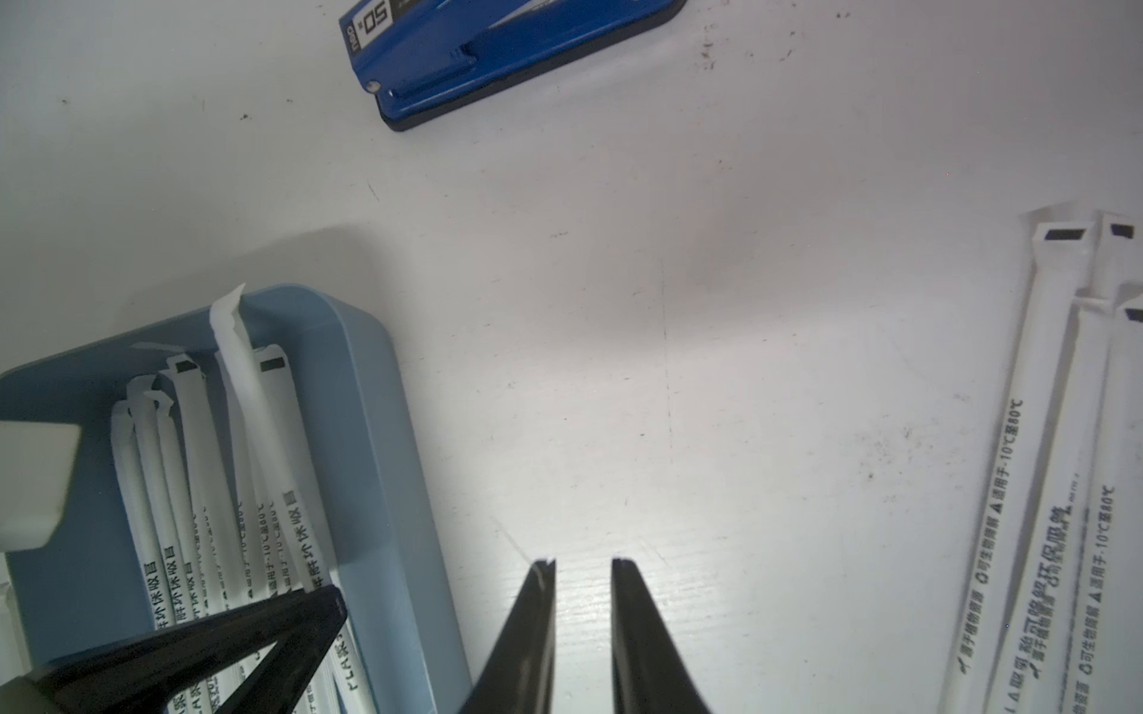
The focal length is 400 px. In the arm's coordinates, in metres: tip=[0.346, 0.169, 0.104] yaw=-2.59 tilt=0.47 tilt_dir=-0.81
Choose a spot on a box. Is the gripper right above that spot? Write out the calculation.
Box: pixel (384, 432)
Where the gripper would land: (593, 469)
Offset right in the image ≈ -0.091 m
Offset up in the image ≈ 0.017 m
Image right, in the arm's axes = (cos(yaw), sin(yaw)) = (cos(-2.59), sin(-2.59)) = (-0.852, -0.524)
Image up, in the arm's axes = (-sin(yaw), cos(yaw)) = (0.524, -0.852)
Move = offset right · image right + offset up · image up = -0.091 · (-0.852, -0.524) + 0.017 · (0.524, -0.852) = (0.086, 0.033) m
Target = tip + move = (0.346, 0.169) + (0.086, 0.033) = (0.432, 0.202) m
Length of the move = √(0.086² + 0.033²) = 0.092 m
Lined up (within 0.02 m)? 0.092 ≥ 0.02, so no
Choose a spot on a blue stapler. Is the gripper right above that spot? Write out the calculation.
Blue stapler: pixel (495, 49)
Where the gripper would land: (593, 469)
Offset right in the image ≈ -0.045 m
Offset up in the image ≈ 0.178 m
Image right, in the arm's axes = (cos(yaw), sin(yaw)) = (cos(-2.59), sin(-2.59)) = (-0.852, -0.524)
Image up, in the arm's axes = (-sin(yaw), cos(yaw)) = (0.524, -0.852)
Move = offset right · image right + offset up · image up = -0.045 · (-0.852, -0.524) + 0.178 · (0.524, -0.852) = (0.132, -0.128) m
Target = tip + move = (0.346, 0.169) + (0.132, -0.128) = (0.478, 0.041) m
Length of the move = √(0.132² + (-0.128)²) = 0.184 m
Lined up (within 0.02 m)? 0.184 ≥ 0.02, so no
